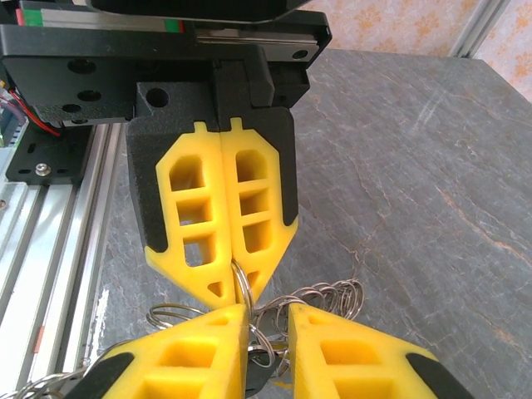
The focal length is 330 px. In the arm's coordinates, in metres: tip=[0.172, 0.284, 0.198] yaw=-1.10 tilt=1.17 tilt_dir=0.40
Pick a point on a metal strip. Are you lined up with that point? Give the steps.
Metal strip: pixel (45, 361)
Where the gripper would land if it went straight down: below the image
Error right in the image ~ -0.138 m
Error up in the image ~ 0.030 m
Image right, in the arm's axes = (cos(yaw), sin(yaw)) = (cos(-1.10), sin(-1.10)) = (0.454, -0.891)
Image up, in the arm's axes = (-sin(yaw), cos(yaw)) = (0.891, 0.454)
Move = error right * image right + error up * image up = -0.138 * (0.454, -0.891) + 0.030 * (0.891, 0.454) = (-0.036, 0.137) m
Target = tip + move = (0.172, 0.284) + (-0.036, 0.137) = (0.136, 0.421) m
Length of the move = sqrt((-0.036)**2 + 0.137**2) = 0.142 m
Lined up (within 0.02 m)? 0.142 >= 0.02, so no
